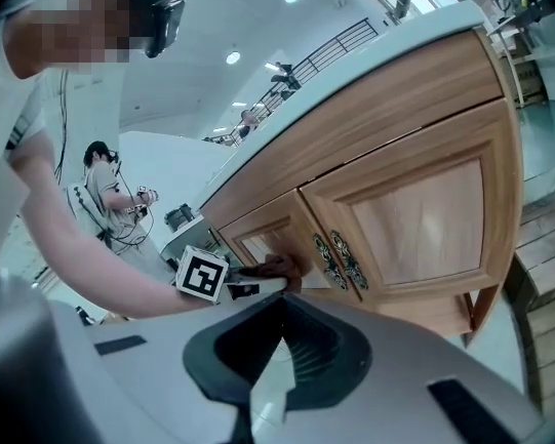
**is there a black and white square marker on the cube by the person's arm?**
yes, there is

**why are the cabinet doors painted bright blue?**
they're not blue, they're brown wood

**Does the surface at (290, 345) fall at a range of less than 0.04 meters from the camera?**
no

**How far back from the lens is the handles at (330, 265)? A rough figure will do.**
0.25 meters

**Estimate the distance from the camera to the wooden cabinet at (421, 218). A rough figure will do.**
0.14 meters

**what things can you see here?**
a wooden cabinet with ornate handles, a cube with a black and white marker, a person's arm up close, another person in the background, a railing and ceiling lights.

